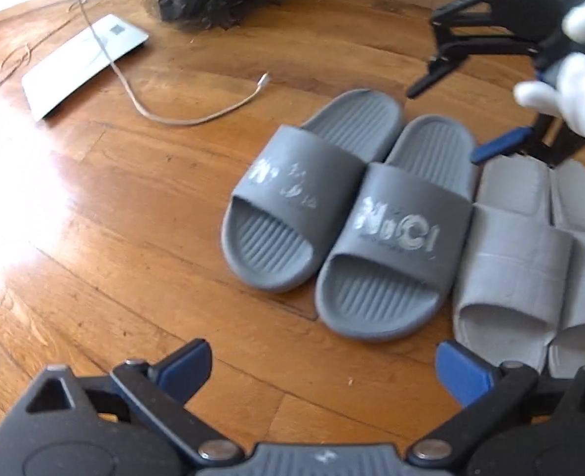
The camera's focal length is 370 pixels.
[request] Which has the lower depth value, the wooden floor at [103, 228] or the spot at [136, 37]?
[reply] The wooden floor at [103, 228].
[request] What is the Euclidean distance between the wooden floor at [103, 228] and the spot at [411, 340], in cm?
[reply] 31.7 cm.
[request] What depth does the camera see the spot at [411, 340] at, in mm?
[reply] 273 mm.
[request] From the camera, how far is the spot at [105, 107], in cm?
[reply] 42.8 cm.
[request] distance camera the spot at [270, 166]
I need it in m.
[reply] 0.313 m.
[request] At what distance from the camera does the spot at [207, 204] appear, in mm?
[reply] 337 mm.
